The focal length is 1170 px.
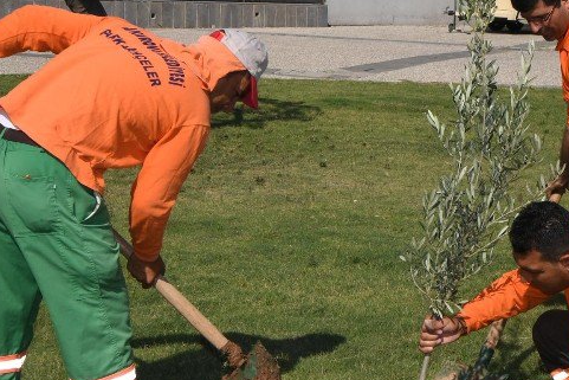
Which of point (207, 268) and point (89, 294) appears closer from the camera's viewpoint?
point (89, 294)

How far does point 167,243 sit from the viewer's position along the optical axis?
9426 millimetres

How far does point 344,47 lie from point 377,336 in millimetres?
18204

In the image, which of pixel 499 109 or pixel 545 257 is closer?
pixel 545 257

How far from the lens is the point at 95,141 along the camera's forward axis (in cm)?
481

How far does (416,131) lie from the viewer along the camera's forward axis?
14.3 meters

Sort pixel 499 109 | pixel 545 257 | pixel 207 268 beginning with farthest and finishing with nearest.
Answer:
pixel 207 268 → pixel 499 109 → pixel 545 257

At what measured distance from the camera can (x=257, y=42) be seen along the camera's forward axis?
511cm

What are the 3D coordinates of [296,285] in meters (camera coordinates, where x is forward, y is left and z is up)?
(8.19, -0.08, -0.67)

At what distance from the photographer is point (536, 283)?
4513 mm

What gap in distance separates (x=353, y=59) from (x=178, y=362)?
16.0 metres

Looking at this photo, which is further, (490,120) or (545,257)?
(490,120)

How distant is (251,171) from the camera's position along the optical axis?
1241 centimetres

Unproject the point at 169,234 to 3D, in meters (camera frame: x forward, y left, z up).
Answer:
(9.71, 0.93, -0.37)

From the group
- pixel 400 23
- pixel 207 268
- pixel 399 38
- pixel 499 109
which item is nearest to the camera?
pixel 499 109

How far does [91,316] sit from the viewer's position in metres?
4.78

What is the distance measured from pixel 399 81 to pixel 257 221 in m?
8.67

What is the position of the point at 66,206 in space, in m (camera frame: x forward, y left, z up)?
(4.73, 0.86, -0.07)

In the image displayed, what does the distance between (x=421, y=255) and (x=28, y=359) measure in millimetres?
2490

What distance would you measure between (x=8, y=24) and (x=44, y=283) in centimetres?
122

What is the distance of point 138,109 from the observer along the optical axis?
15.8ft

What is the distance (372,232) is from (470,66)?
4.54 metres

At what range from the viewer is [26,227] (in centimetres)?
475
